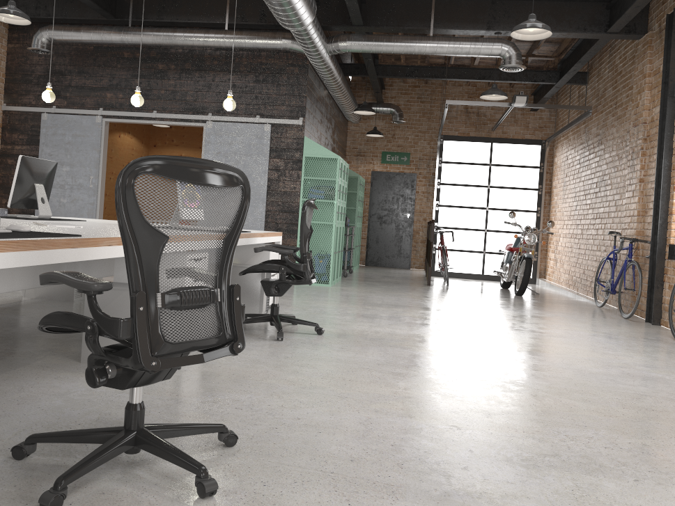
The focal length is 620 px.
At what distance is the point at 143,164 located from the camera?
1871 millimetres

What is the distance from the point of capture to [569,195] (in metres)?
11.4

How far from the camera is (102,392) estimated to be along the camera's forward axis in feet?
9.99

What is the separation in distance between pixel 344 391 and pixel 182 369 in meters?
0.97

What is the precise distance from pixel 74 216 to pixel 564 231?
8.54 metres

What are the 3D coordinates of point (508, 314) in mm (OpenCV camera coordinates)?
(1917, 694, 6957)

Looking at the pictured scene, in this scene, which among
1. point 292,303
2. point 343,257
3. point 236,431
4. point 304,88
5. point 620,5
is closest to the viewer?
point 236,431

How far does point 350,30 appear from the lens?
8.34m

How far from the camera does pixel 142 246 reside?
192cm

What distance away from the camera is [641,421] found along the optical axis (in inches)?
125

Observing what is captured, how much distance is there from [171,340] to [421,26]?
7.19 meters

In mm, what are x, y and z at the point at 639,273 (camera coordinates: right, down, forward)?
(3446, 229, 7029)

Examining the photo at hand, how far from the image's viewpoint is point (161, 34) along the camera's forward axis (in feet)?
26.9

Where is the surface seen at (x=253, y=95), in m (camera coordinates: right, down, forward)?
(-1.20, -2.25, 8.71)

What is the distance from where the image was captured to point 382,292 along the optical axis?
27.5ft

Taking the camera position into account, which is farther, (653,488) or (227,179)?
(653,488)

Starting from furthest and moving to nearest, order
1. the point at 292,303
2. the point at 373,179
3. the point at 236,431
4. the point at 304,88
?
1. the point at 373,179
2. the point at 304,88
3. the point at 292,303
4. the point at 236,431

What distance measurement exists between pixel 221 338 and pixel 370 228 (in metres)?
11.5

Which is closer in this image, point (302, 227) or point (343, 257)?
point (302, 227)

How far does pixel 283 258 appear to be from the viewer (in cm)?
875

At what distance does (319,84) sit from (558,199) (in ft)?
18.6

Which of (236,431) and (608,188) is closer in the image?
(236,431)

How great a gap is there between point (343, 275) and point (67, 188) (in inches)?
176
